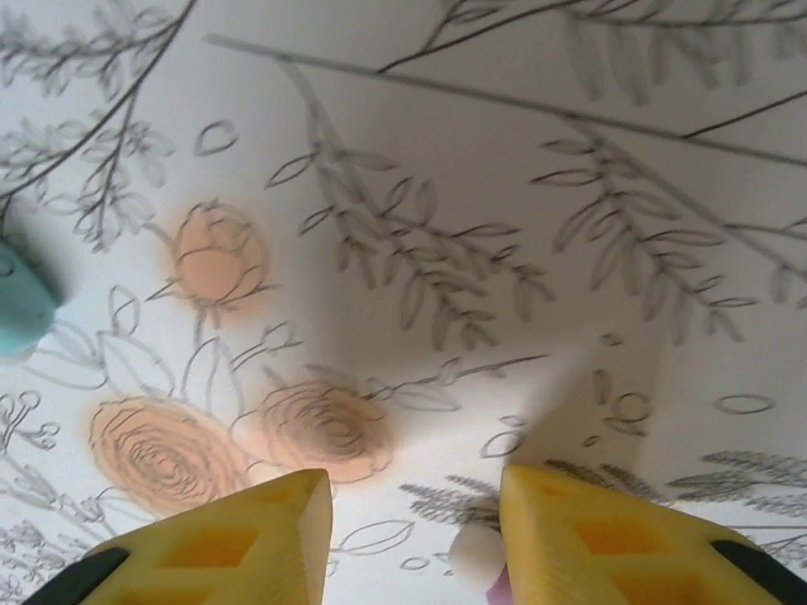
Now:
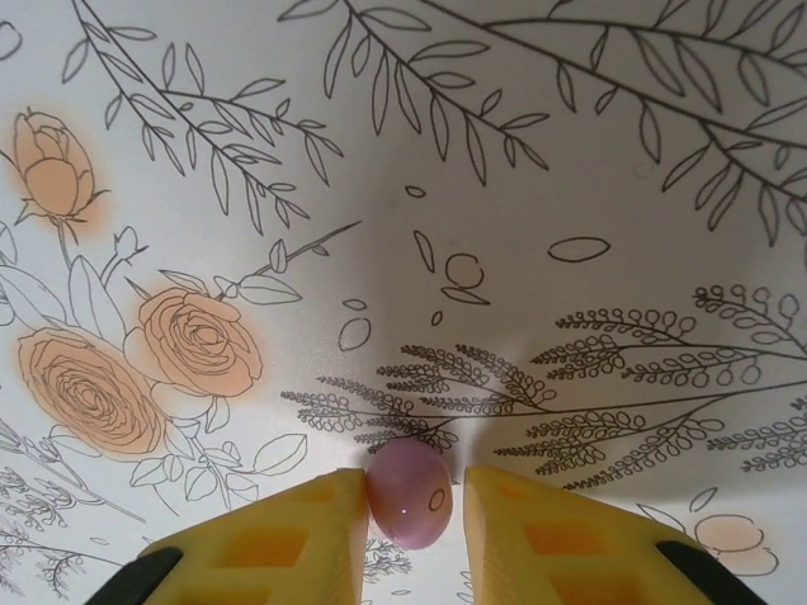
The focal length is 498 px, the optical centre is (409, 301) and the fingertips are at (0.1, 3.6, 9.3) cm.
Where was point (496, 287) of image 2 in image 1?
[657, 423]
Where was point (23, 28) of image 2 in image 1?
[242, 132]
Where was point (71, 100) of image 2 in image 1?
[268, 203]
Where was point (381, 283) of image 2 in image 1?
[546, 407]
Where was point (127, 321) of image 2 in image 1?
[247, 404]
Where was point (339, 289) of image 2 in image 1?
[501, 407]
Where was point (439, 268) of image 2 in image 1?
[610, 402]
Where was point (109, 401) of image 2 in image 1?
[191, 472]
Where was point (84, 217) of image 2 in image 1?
[236, 306]
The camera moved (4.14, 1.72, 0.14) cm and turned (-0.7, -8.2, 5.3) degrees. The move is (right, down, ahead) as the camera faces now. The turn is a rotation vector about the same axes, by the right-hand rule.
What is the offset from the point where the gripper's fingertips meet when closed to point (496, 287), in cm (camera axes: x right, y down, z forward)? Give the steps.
Same point in image 1: (657, 423)
Lens distortion: small
With the camera's turn undone = (657, 423) rotated by (0.7, 8.2, -5.3) degrees = (764, 398)
Parallax in x = 764 − 496 = 268 px
Pixels from centre = 764 − 409 = 355 px
Depth = (focal length × move right − pixels from centre × move ahead) / parallax = (498 × 4.14 − 355 × 0.14) / 268 = (2061.72 − 49.7) / 268 = 2012.02 / 268 = 7.5 cm
Right of the camera = (x − centre x) × depth / focal length = (496 − 409) × 7.5 / 498 = 1.3 cm
Down from the camera = (y − centre y) × depth / focal length = (287 − 301) × 7.5 / 498 = -0.2 cm
From the fingertips = (right, down, depth) − fingertips = (1.3, -0.2, 7.5) − (0.1, 3.6, 9.3) = (1.2, -3.8, -1.8) cm
Between the fingers? no
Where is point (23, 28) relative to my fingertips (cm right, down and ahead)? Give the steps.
Same point in image 1: (242, 132)
Lens distortion: small
With the camera's turn undone = (242, 132) rotated by (0.7, 8.2, -5.3) degrees = (303, 144)
Parallax in x = 303 − 23 = 280 px
Pixels from centre = 303 − 409 = -106 px
Depth = (focal length × move right − pixels from centre × move ahead) / parallax = (498 × 4.14 − (-106) × 0.14) / 280 = (2061.72 − (-14.84)) / 280 = 2076.56 / 280 = 7.4 cm
Right of the camera = (x − centre x) × depth / focal length = (23 − 409) × 7.4 / 498 = -5.7 cm
Down from the camera = (y − centre y) × depth / focal length = (28 − 301) × 7.4 / 498 = -4.1 cm
From the fingertips = (right, down, depth) − fingertips = (-5.7, -4.1, 7.4) − (0.1, 3.6, 9.3) = (-5.8, -7.7, -1.9) cm
Between the fingers? no
